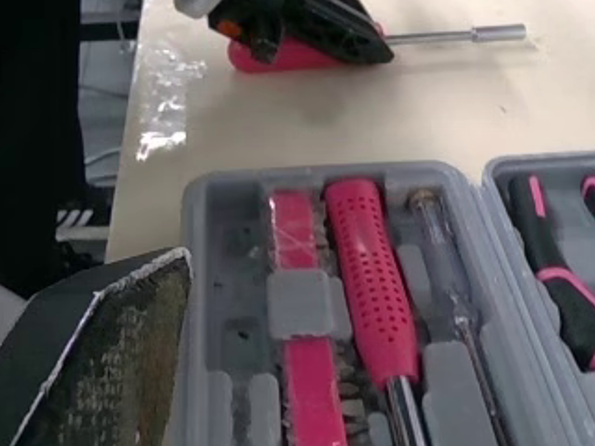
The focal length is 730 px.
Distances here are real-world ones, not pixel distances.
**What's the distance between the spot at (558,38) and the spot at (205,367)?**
about 0.318m

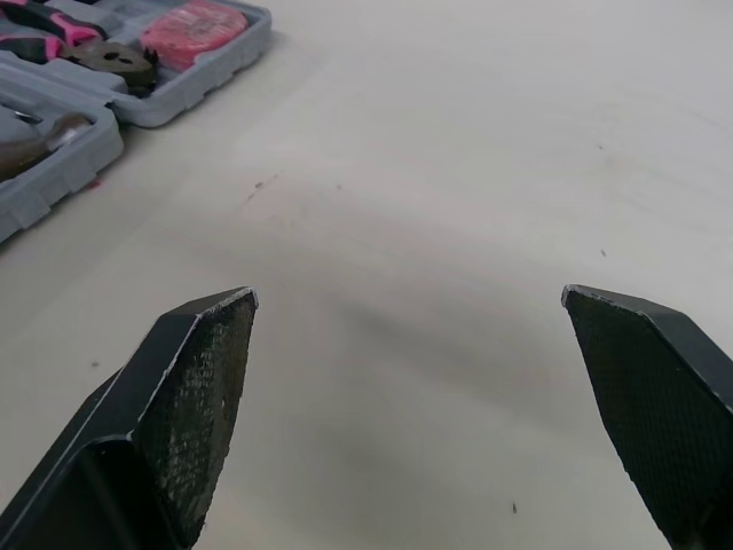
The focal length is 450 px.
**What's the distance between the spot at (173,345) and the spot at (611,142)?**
about 0.259m

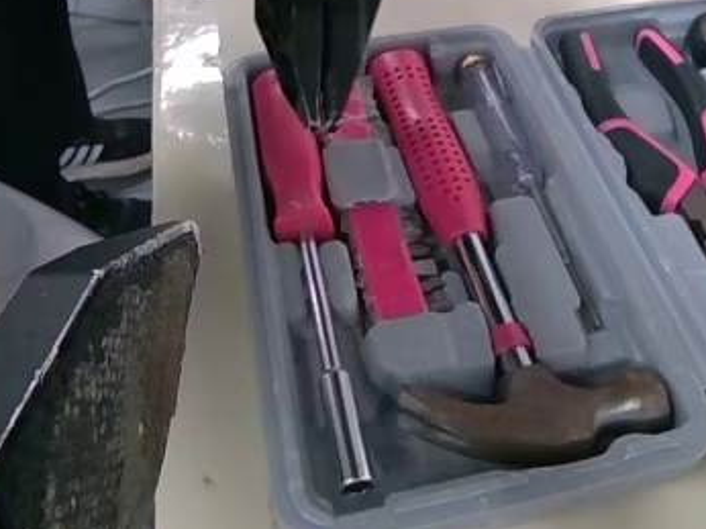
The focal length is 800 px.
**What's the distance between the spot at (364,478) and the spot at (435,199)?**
about 0.102m

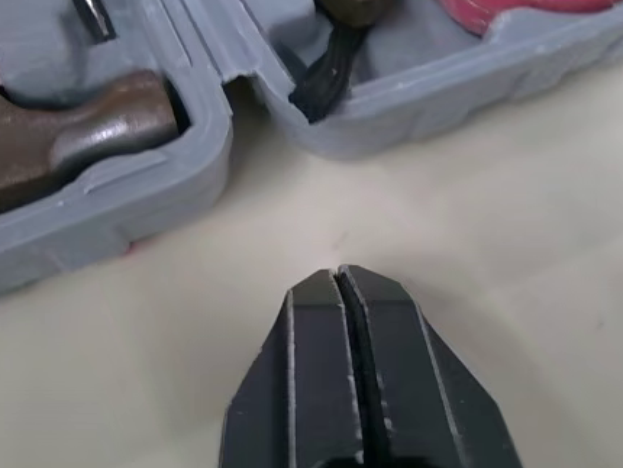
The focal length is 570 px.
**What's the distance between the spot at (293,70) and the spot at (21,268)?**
about 0.070m

